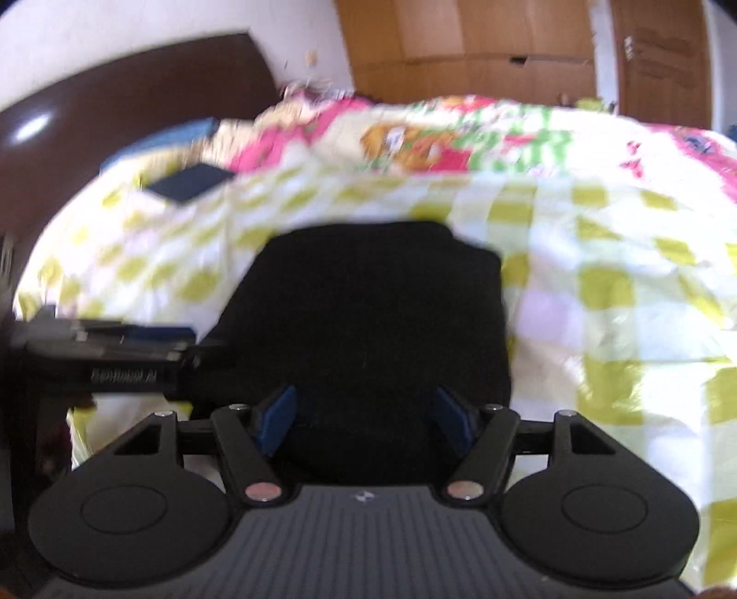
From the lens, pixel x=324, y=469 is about 13.6 cm away.
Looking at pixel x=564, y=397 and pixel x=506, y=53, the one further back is pixel x=506, y=53.
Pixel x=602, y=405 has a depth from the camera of 18.8 cm.
